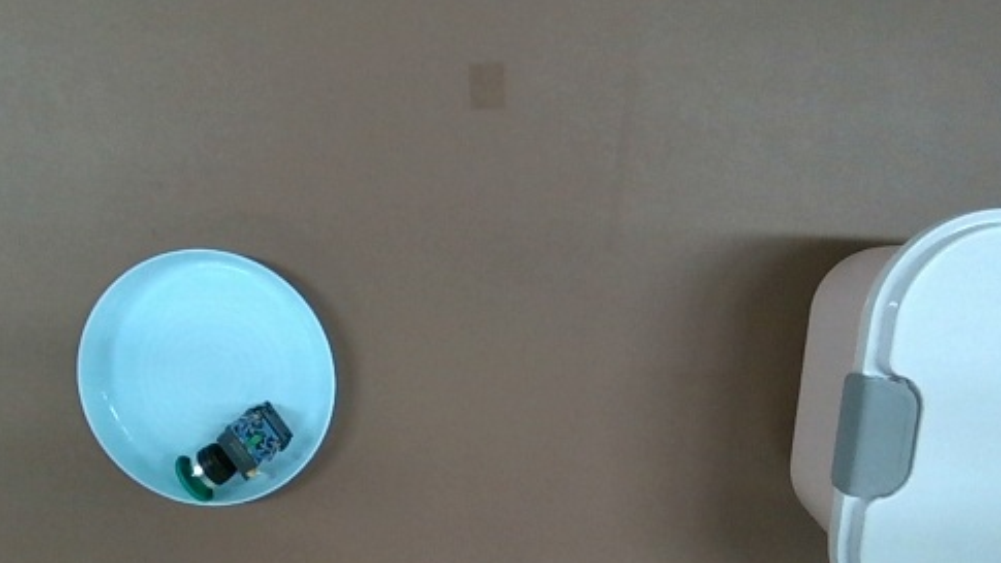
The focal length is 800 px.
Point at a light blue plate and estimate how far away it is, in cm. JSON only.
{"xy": [199, 339], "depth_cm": 57.3}
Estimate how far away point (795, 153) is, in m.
0.533
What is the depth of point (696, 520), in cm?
58.1
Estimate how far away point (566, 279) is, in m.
0.556
